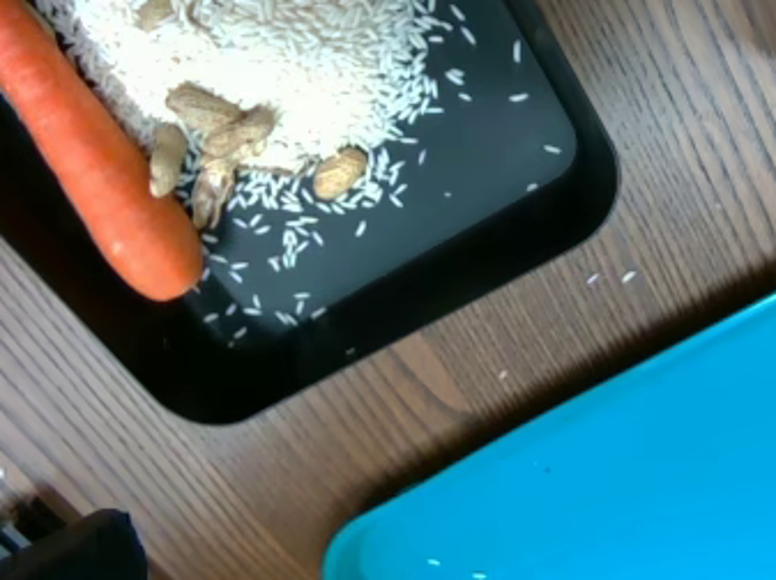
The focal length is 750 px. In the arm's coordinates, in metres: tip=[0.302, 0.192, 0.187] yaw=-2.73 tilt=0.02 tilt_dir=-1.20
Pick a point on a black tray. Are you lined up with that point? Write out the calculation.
Black tray: at (505, 201)
Going straight down, the gripper lands at: (498, 152)
Gap right in the picture ≈ 0.003 m
Gap up in the picture ≈ -0.019 m
Picture right, in the arm's axes = (cos(yaw), sin(yaw)) = (cos(-2.73), sin(-2.73)) = (-0.916, -0.400)
Picture up, in the arm's axes = (-sin(yaw), cos(yaw)) = (0.400, -0.916)
Move = gap right * picture right + gap up * picture up = 0.003 * (-0.916, -0.400) + (-0.019) * (0.400, -0.916) = (-0.010, 0.016) m
Goal = tip + move = (0.302, 0.192) + (-0.010, 0.016) = (0.292, 0.208) m
Distance to move = sqrt((-0.010)^2 + 0.016^2) = 0.019 m
Lined up (within 0.02 m)? 0.019 < 0.02, so yes
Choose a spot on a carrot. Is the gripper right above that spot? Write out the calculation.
Carrot: at (141, 231)
Going straight down, the gripper lands at: (498, 152)
Gap right in the picture ≈ -0.122 m
Gap up in the picture ≈ -0.022 m
Picture right, in the arm's axes = (cos(yaw), sin(yaw)) = (cos(-2.73), sin(-2.73)) = (-0.916, -0.400)
Picture up, in the arm's axes = (-sin(yaw), cos(yaw)) = (0.400, -0.916)
Move = gap right * picture right + gap up * picture up = -0.122 * (-0.916, -0.400) + (-0.022) * (0.400, -0.916) = (0.103, 0.069) m
Goal = tip + move = (0.302, 0.192) + (0.103, 0.069) = (0.405, 0.261) m
Distance to move = sqrt(0.103^2 + 0.069^2) = 0.124 m
Lined up (within 0.02 m)? 0.124 >= 0.02, so no
